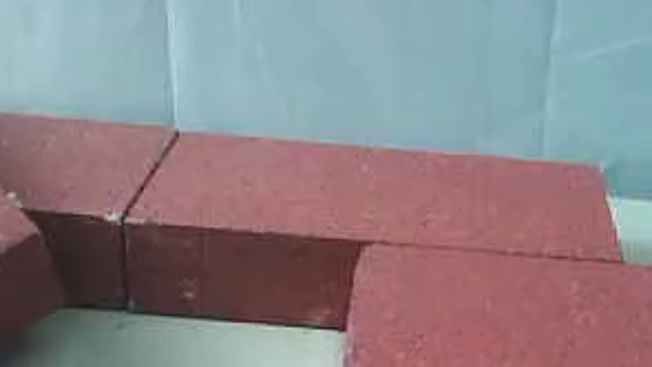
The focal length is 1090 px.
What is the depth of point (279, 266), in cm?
51.7
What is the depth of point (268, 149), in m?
0.593
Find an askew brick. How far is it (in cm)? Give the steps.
Pixel: (246, 228)
Endpoints: (128, 219), (618, 259)
Size in pixels = sqrt((618 - 128)^2 + (259 - 219)^2) = 492 px
Actual size ≈ 23.1 cm
Depth = focal length * actual size / size in pixels = 1090 * 23.1 / 492 = 51.2 cm
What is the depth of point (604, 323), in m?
0.462
